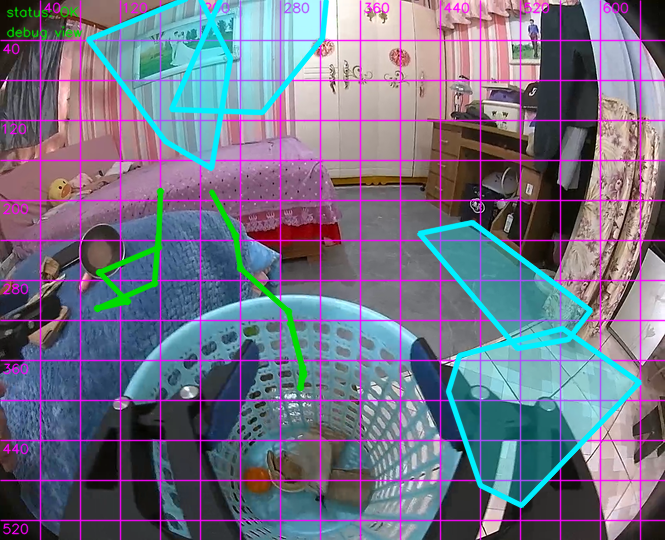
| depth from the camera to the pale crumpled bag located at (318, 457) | 10.5in |
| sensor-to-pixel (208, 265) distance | 14.1in |
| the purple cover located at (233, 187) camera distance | 36.3in |
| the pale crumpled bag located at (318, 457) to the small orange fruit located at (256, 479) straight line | 3.7in |
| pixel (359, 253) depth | 52.1in |
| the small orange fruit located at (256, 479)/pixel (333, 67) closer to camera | the small orange fruit located at (256, 479) |
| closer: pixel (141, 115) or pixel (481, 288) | pixel (481, 288) |
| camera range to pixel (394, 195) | 86.4in |
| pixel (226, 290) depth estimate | 14.6in |
